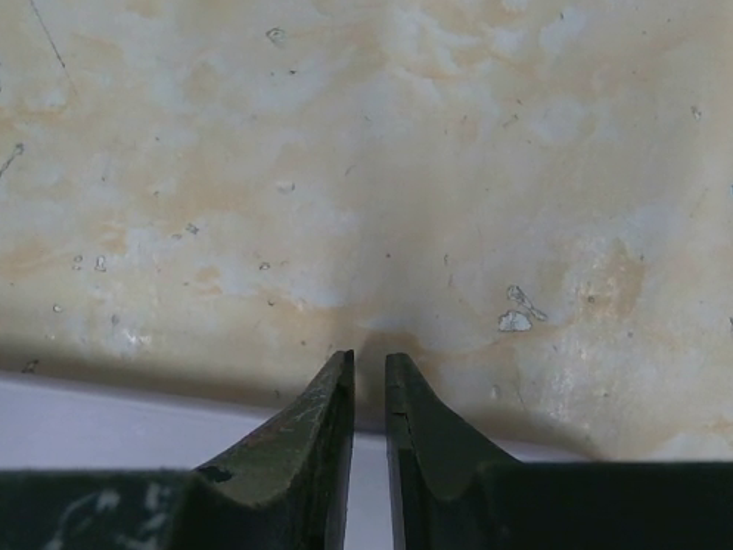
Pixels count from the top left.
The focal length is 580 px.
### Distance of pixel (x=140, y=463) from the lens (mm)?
Estimated at 164 millimetres.

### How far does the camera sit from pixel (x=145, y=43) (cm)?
The depth is 15.3 centimetres.

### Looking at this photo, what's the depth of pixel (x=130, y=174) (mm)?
Around 157 millimetres.

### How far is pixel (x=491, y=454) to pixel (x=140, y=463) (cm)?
Estimated: 11.9 centimetres.

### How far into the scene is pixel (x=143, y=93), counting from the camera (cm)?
About 15.4 centimetres from the camera.

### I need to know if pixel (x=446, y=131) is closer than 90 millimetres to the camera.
Nope.

